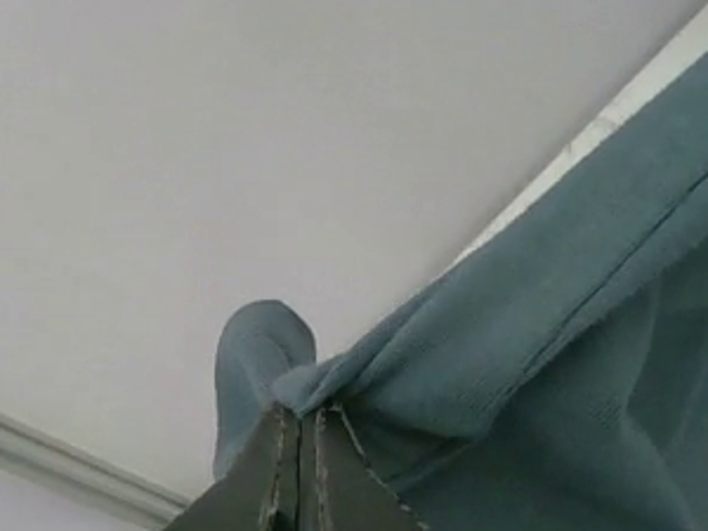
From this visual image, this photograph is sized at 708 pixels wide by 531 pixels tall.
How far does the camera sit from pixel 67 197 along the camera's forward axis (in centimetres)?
66.6

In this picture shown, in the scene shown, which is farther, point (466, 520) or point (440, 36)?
point (440, 36)

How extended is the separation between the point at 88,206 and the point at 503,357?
1.909 ft

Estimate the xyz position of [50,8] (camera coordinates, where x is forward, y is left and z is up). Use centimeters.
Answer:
(59.5, 19.7, 16.6)

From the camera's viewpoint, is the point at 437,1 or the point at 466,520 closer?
the point at 466,520

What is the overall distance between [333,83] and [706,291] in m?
0.52

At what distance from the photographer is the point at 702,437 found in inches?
8.53

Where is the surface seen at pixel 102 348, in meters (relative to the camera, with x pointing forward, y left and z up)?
(0.745, 0.205, -0.068)

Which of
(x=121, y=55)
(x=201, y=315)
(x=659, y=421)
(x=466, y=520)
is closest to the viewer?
(x=466, y=520)

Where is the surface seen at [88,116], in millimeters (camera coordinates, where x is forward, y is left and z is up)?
(641, 186, 104)

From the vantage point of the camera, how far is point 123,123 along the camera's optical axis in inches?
25.76

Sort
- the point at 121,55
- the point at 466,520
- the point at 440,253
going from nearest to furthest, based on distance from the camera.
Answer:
1. the point at 466,520
2. the point at 121,55
3. the point at 440,253

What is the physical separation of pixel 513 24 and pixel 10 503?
0.54 metres

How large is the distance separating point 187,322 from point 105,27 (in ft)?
0.84

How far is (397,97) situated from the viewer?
72.5cm

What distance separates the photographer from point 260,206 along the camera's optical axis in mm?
730

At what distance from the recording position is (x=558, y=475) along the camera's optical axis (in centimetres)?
19.0

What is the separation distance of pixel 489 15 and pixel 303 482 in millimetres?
658

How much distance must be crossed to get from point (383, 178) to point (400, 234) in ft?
0.20

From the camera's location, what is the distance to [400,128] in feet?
2.43

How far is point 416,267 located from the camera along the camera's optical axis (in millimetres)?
820

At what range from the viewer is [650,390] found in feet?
0.69

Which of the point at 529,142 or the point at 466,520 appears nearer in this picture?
the point at 466,520
